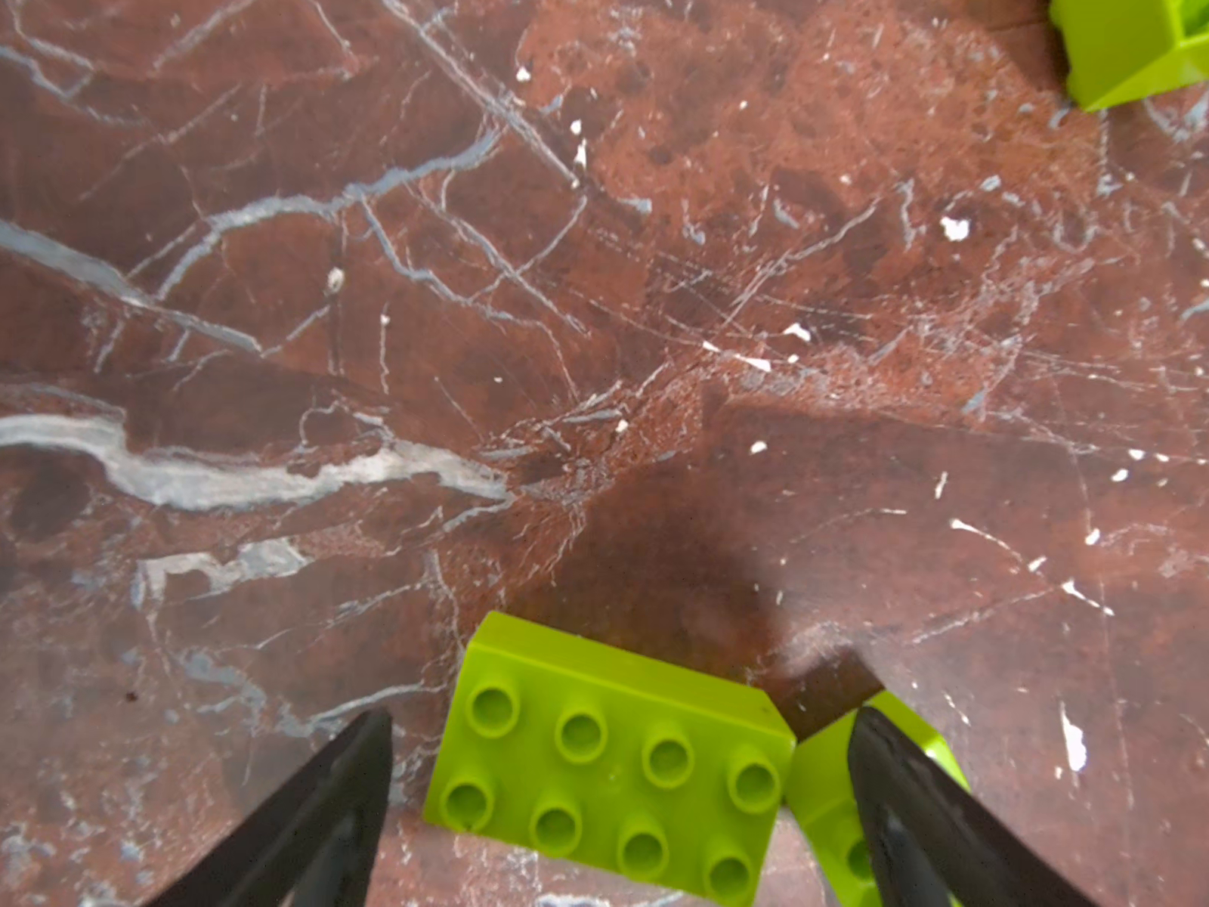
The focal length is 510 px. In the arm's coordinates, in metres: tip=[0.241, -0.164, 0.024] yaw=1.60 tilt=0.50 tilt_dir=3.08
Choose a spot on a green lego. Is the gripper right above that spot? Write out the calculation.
Green lego: at (613, 760)
Spot straight below the gripper: (614, 745)
Offset right in the picture ≈ 0.000 m
Offset up in the picture ≈ -0.001 m
Picture right, in the arm's axes = (cos(yaw), sin(yaw)) = (cos(1.60), sin(1.60)) = (-0.029, 1.000)
Picture up, in the arm's axes = (-sin(yaw), cos(yaw)) = (-1.000, -0.029)
Move = offset right × picture right + offset up × picture up = 0.000 × (-0.029, 1.000) + (-0.001) × (-1.000, -0.029) = (0.001, 0.000) m
New position = tip + move = (0.241, -0.164) + (0.001, 0.000) = (0.242, -0.164) m
Distance to move = √(0.001² + 0.000²) = 0.001 m
Lined up (within 0.02 m)? 0.001 < 0.02, so yes
